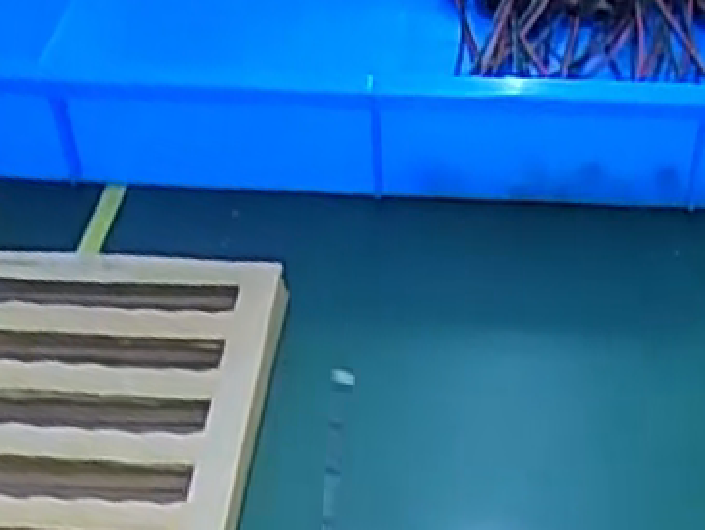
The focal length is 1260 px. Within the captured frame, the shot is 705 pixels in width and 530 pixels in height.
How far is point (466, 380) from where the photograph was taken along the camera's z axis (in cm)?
53.0

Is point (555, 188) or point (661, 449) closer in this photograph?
point (661, 449)

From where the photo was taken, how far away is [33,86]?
1.811 ft

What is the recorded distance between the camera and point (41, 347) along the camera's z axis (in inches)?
20.34

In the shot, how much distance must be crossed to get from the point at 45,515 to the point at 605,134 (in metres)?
0.280

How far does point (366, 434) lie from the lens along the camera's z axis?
1.652ft

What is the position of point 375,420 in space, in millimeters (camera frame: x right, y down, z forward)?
(9, 62, 508)

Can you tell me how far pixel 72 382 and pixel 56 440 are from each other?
1.11 inches

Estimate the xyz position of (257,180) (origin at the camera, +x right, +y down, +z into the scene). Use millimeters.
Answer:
(-44, -40, 596)

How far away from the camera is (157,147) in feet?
1.916

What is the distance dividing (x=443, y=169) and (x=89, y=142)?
0.533ft

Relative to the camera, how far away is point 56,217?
0.631 m

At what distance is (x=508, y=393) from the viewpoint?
20.66 inches

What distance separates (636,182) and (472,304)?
0.097m

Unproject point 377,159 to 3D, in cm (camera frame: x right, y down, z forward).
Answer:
(1.2, -4.8, 57.5)

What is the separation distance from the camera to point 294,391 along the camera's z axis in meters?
0.509

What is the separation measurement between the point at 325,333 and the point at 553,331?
9.9cm

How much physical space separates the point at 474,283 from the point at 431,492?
11.5cm

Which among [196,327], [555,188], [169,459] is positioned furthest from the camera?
[555,188]

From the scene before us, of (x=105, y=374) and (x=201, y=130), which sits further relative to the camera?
(x=201, y=130)

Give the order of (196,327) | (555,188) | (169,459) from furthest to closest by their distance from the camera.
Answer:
(555,188)
(196,327)
(169,459)

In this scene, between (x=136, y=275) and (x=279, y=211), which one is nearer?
(x=136, y=275)

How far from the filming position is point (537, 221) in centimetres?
59.1
